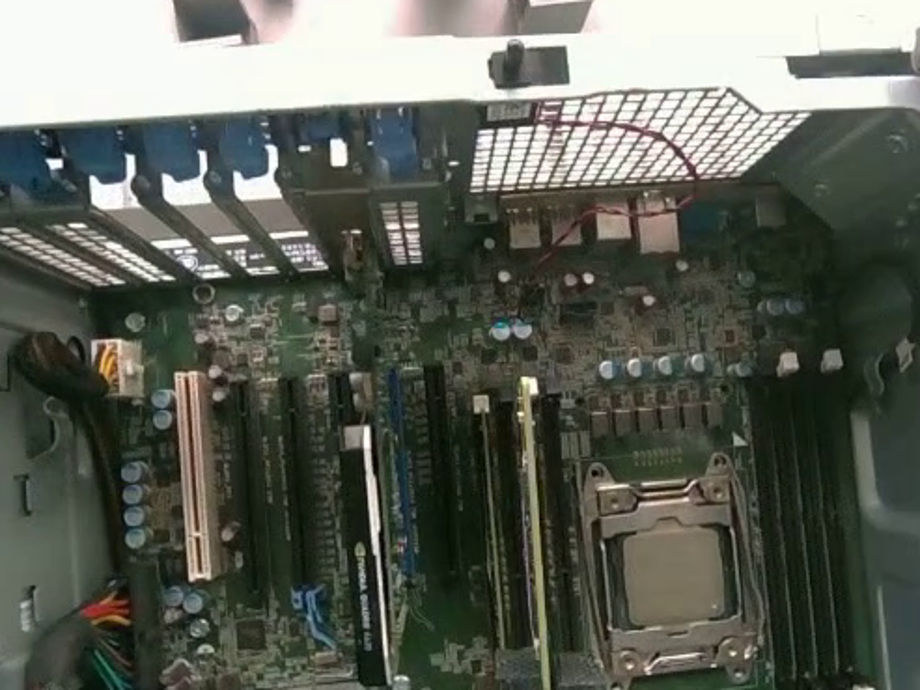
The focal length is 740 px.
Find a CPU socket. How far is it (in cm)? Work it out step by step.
Location: (674, 588)
Endpoints: (660, 481), (683, 670)
Size in the image = √((683 - 660)² + (670 - 481)²) = 190 px
True size ≈ 8.3 cm
Distance from the camera = focal length × true size / size in the image = 740 × 8.3 / 190 = 32.3 cm
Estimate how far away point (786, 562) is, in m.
0.332
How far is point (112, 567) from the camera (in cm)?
30.5
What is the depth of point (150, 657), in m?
0.292
